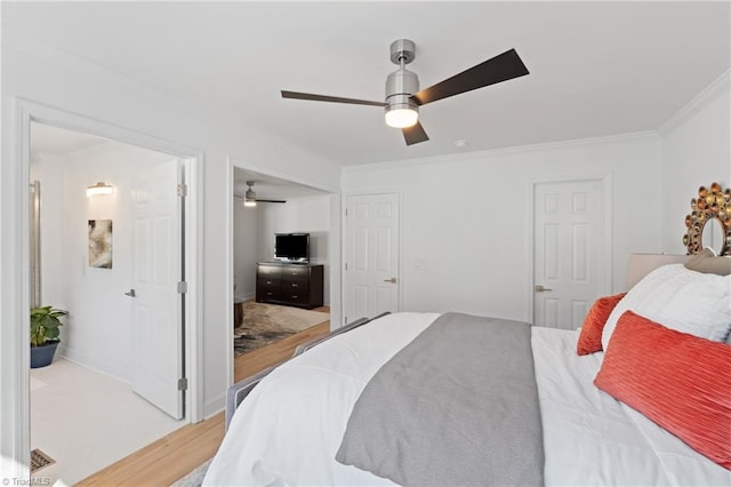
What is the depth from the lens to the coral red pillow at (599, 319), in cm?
181.5
